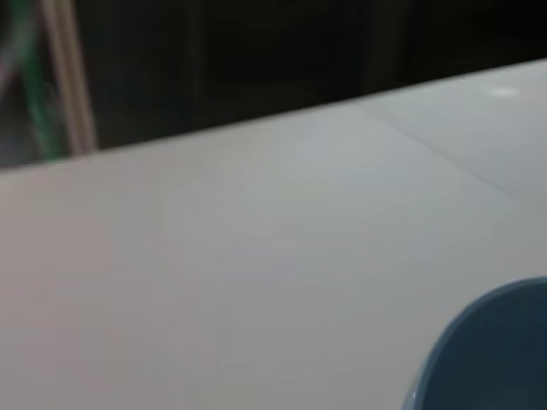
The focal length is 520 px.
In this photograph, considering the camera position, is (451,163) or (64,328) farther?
(451,163)

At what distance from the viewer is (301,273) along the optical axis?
1.783 ft

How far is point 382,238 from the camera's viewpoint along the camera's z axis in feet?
1.984

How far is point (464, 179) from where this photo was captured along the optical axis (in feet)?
2.354

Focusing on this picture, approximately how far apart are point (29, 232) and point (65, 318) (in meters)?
0.151

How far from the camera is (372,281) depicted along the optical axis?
533mm

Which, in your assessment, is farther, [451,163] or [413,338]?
[451,163]

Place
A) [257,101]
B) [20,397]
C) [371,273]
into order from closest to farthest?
1. [20,397]
2. [371,273]
3. [257,101]

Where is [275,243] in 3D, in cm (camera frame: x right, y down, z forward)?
(0.9, 4.1, 59.0)

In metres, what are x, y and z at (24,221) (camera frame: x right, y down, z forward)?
(-0.275, 0.016, 0.593)

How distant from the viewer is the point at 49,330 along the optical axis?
455mm

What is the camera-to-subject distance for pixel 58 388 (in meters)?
0.406

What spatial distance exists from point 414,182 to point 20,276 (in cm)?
49.4

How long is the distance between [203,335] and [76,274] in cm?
15.2

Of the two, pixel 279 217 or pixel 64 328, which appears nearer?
pixel 64 328

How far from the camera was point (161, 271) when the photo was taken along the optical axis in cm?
53.1

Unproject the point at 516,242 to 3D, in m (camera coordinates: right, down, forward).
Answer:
(0.285, 0.040, 0.603)

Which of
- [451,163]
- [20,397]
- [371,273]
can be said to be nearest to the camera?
[20,397]

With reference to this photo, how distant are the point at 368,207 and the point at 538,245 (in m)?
0.195

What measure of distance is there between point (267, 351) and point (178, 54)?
958 mm

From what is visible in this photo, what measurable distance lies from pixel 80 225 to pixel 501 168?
22.36 inches

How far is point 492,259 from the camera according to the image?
0.572 metres

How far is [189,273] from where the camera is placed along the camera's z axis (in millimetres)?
529
